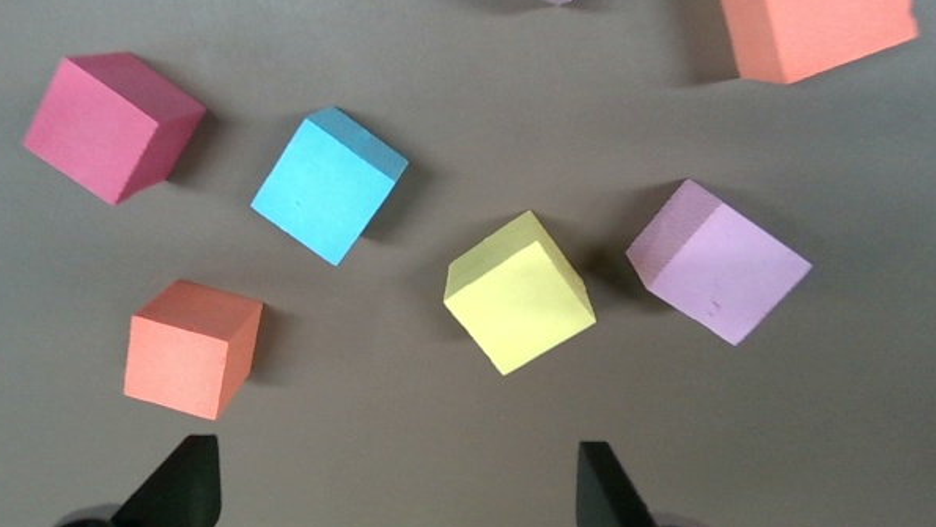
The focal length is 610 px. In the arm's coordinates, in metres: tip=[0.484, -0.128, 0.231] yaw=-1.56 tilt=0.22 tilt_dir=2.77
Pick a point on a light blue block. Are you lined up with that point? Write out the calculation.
Light blue block: at (329, 184)
Where the gripper would land: (452, 229)
Gap right in the picture: about -0.063 m
Gap up in the picture: about 0.042 m
Picture right, in the arm's axes = (cos(yaw), sin(yaw)) = (cos(-1.56), sin(-1.56)) = (0.011, -1.000)
Picture up, in the arm's axes = (-sin(yaw), cos(yaw)) = (1.000, 0.011)
Move = gap right * picture right + gap up * picture up = -0.063 * (0.011, -1.000) + 0.042 * (1.000, 0.011) = (0.041, 0.063) m
New position = tip + move = (0.484, -0.128) + (0.041, 0.063) = (0.525, -0.065) m
Length of the move = sqrt(0.041^2 + 0.063^2) = 0.075 m
Lined up (within 0.02 m)? 0.075 >= 0.02, so no
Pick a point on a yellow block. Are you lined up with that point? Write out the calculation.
Yellow block: at (519, 291)
Where the gripper would land: (452, 229)
Gap right in the picture: about 0.041 m
Gap up in the picture: about -0.018 m
Picture right, in the arm's axes = (cos(yaw), sin(yaw)) = (cos(-1.56), sin(-1.56)) = (0.011, -1.000)
Picture up, in the arm's axes = (-sin(yaw), cos(yaw)) = (1.000, 0.011)
Move = gap right * picture right + gap up * picture up = 0.041 * (0.011, -1.000) + (-0.018) * (1.000, 0.011) = (-0.018, -0.041) m
New position = tip + move = (0.484, -0.128) + (-0.018, -0.041) = (0.466, -0.169) m
Length of the move = sqrt((-0.018)^2 + (-0.041)^2) = 0.045 m
Lined up (within 0.02 m)? 0.045 >= 0.02, so no
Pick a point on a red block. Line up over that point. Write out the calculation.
Red block: at (110, 123)
Where the gripper would land: (452, 229)
Gap right in the picture: about -0.181 m
Gap up in the picture: about 0.076 m
Picture right, in the arm's axes = (cos(yaw), sin(yaw)) = (cos(-1.56), sin(-1.56)) = (0.011, -1.000)
Picture up, in the arm's axes = (-sin(yaw), cos(yaw)) = (1.000, 0.011)
Move = gap right * picture right + gap up * picture up = -0.181 * (0.011, -1.000) + 0.076 * (1.000, 0.011) = (0.074, 0.182) m
New position = tip + move = (0.484, -0.128) + (0.074, 0.182) = (0.558, 0.054) m
Length of the move = sqrt(0.074^2 + 0.182^2) = 0.196 m
Lined up before moving (within 0.02 m)? 0.196 >= 0.02, so no
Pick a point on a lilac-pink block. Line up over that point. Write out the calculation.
Lilac-pink block: at (716, 260)
Where the gripper would land: (452, 229)
Gap right in the picture: about 0.145 m
Gap up in the picture: about 0.000 m
Picture right, in the arm's axes = (cos(yaw), sin(yaw)) = (cos(-1.56), sin(-1.56)) = (0.011, -1.000)
Picture up, in the arm's axes = (-sin(yaw), cos(yaw)) = (1.000, 0.011)
Move = gap right * picture right + gap up * picture up = 0.145 * (0.011, -1.000) + 0.000 * (1.000, 0.011) = (0.002, -0.145) m
New position = tip + move = (0.484, -0.128) + (0.002, -0.145) = (0.486, -0.273) m
Length of the move = sqrt(0.002^2 + (-0.145)^2) = 0.145 m
Lined up before moving (within 0.02 m)? 0.145 >= 0.02, so no
